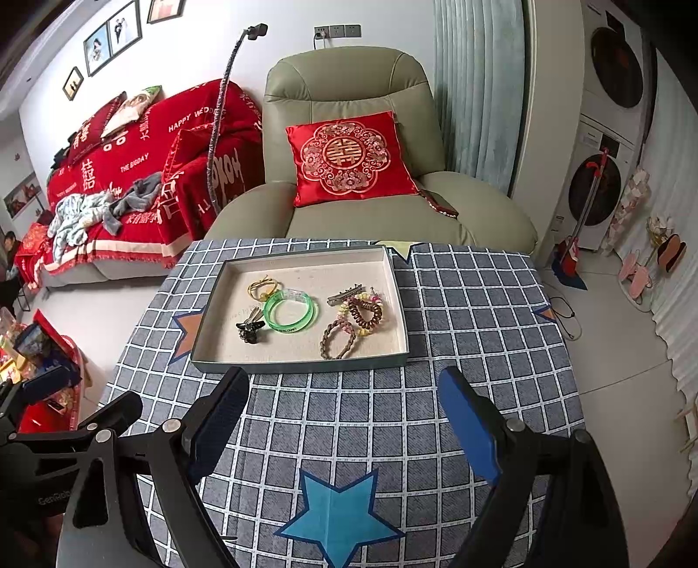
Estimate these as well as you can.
- Which is farther out, the green armchair at (349,80) or the shallow grey tray at (301,365)?
= green armchair
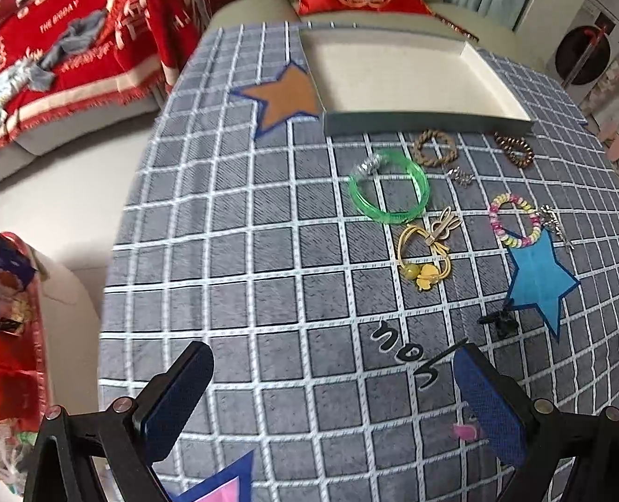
- Which is farther out, the small black clip at (501,320) or the point at (137,65)?
= point at (137,65)
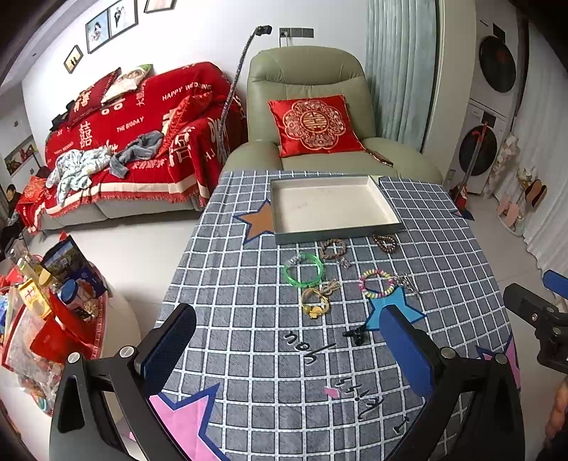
- Which is farther out, the bench at (231,283) or the point at (170,345)?
= bench at (231,283)
